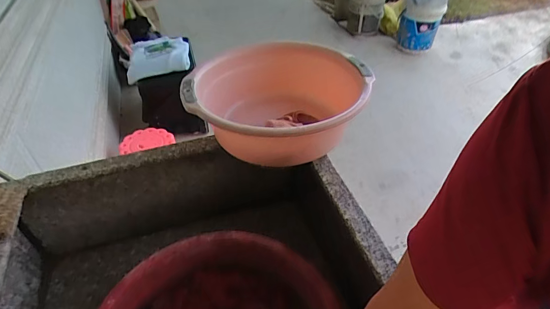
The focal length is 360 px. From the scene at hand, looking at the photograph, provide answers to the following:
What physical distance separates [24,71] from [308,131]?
743 millimetres

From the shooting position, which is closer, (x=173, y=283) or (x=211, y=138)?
(x=173, y=283)

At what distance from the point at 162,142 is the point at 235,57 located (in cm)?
91.2

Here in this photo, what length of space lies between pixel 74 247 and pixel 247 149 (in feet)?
1.48

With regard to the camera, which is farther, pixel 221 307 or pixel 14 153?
pixel 14 153

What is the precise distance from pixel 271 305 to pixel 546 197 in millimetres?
483

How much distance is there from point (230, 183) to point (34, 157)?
458mm

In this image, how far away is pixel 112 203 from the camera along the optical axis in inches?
27.97

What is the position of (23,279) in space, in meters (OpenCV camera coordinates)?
(-0.449, 0.223, 0.647)

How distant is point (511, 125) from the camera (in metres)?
0.21

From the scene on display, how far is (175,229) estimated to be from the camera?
0.81m

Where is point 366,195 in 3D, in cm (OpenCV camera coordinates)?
(42.9, 19.5, 170.1)

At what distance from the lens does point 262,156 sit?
23.77 inches

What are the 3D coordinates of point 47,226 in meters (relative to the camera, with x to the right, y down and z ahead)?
(-0.437, 0.139, 0.694)

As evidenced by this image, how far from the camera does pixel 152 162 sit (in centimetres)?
66.3

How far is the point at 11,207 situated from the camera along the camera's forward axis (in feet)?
1.85

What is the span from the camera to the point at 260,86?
2.565 ft

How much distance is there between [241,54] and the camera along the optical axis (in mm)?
711

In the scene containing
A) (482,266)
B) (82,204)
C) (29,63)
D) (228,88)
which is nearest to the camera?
(482,266)

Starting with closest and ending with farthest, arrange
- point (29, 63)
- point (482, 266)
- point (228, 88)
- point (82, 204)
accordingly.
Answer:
point (482, 266)
point (82, 204)
point (228, 88)
point (29, 63)

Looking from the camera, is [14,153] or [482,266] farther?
[14,153]

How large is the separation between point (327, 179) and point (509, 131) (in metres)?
0.41

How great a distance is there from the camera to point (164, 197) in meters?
0.75
